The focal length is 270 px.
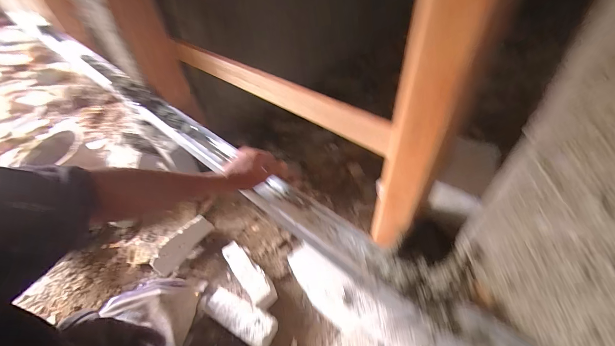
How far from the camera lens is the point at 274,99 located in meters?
0.603

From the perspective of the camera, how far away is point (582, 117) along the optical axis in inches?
8.08

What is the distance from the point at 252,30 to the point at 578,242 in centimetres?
83.2

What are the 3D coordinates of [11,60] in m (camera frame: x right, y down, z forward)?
(-1.468, -0.556, 1.354)

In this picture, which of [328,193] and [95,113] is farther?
[95,113]

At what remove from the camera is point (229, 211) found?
943 mm

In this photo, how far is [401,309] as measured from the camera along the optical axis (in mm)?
402

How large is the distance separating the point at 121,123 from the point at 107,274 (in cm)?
72.9

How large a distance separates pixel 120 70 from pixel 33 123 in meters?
0.774

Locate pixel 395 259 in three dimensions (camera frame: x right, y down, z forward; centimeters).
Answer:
(14.6, 14.4, 45.2)

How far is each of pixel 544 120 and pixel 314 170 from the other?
89.7 cm

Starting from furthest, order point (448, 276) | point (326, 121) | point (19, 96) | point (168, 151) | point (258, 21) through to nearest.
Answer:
point (19, 96), point (168, 151), point (258, 21), point (326, 121), point (448, 276)

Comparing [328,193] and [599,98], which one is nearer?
[599,98]

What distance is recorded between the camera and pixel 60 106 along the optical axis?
1.322 meters

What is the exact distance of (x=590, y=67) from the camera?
0.603 feet

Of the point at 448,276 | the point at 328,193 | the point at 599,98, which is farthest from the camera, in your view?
the point at 328,193

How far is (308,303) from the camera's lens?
0.720 m

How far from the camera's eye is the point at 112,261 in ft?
2.802

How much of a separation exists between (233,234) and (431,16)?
2.720 ft

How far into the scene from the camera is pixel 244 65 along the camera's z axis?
0.607 m

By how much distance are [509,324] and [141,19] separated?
1056mm

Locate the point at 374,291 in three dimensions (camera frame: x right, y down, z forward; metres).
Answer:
(0.106, 0.188, 0.431)

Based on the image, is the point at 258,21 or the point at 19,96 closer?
the point at 258,21
